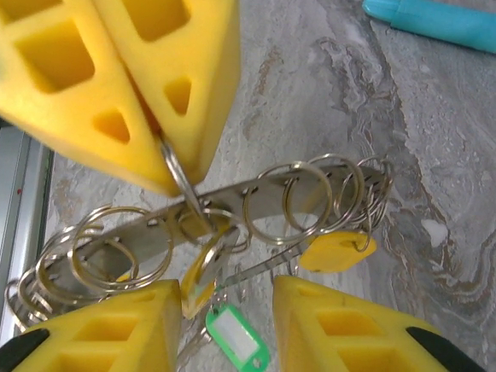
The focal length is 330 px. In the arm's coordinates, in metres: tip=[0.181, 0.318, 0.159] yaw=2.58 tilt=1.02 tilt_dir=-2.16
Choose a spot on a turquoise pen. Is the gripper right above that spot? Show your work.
Turquoise pen: at (447, 22)
Spot straight below the gripper: (220, 343)
Error right in the picture ≈ 0.234 m
Error up in the picture ≈ 0.282 m
Picture right, in the arm's axes = (cos(yaw), sin(yaw)) = (cos(2.58), sin(2.58)) = (-0.846, 0.533)
Picture up, in the arm's axes = (-sin(yaw), cos(yaw)) = (-0.533, -0.846)
Move = error right * picture right + error up * picture up = 0.234 * (-0.846, 0.533) + 0.282 * (-0.533, -0.846) = (-0.348, -0.114) m
Target = tip + move = (0.181, 0.318) + (-0.348, -0.114) = (-0.167, 0.204) m
Distance to move = sqrt((-0.348)^2 + (-0.114)^2) = 0.366 m
Lined up (within 0.02 m)? 0.366 >= 0.02, so no
